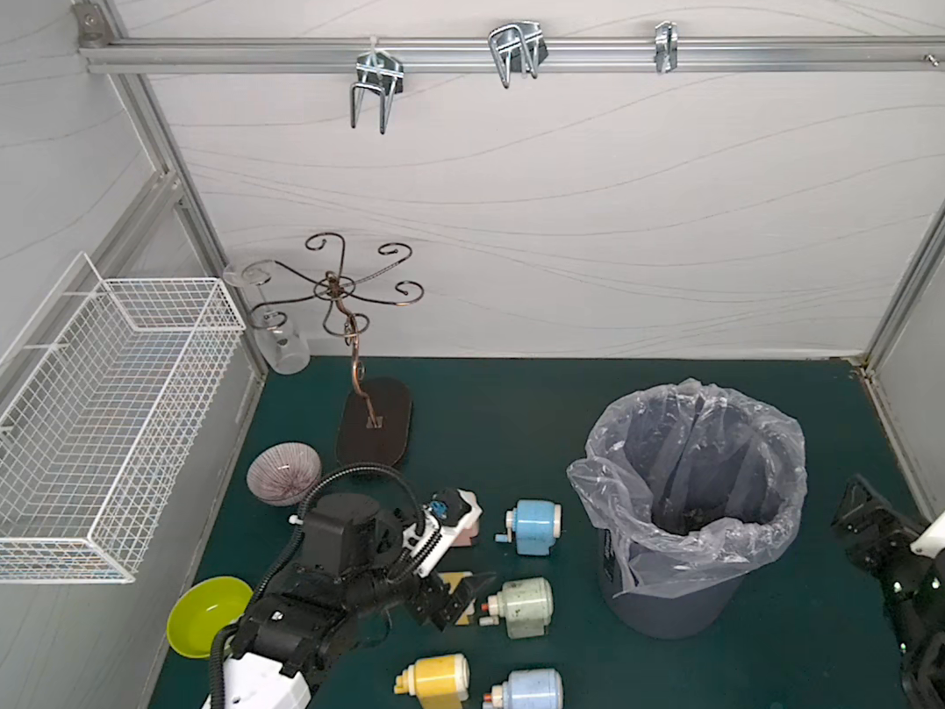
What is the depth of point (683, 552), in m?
0.66
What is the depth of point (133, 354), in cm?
80.5
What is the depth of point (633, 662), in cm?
89.7
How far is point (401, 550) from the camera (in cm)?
64.7
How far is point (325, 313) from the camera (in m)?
0.84
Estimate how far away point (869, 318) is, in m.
1.21
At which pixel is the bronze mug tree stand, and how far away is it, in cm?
(374, 420), 111.4 cm
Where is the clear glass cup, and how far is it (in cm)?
(284, 348), 101.9 cm
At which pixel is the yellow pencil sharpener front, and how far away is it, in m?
(440, 683), 0.781 m
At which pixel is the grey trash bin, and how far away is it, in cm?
(683, 613), 89.8 cm
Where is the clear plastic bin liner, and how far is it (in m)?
(690, 481), 0.878 m
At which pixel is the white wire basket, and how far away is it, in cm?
(63, 469), 69.4 cm
